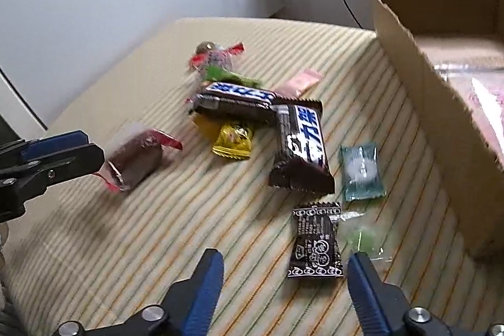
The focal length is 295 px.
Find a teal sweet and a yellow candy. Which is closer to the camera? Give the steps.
Teal sweet: at (360, 171), depth ≈ 17.8 cm
Yellow candy: at (233, 138), depth ≈ 21.0 cm
Depths: 17.8 < 21.0
Closer: teal sweet
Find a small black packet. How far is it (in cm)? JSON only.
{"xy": [314, 239], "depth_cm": 15.4}
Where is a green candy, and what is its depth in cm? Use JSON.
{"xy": [362, 239], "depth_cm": 15.8}
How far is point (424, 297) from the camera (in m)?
0.129
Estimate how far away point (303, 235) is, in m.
0.156
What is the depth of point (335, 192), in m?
0.179
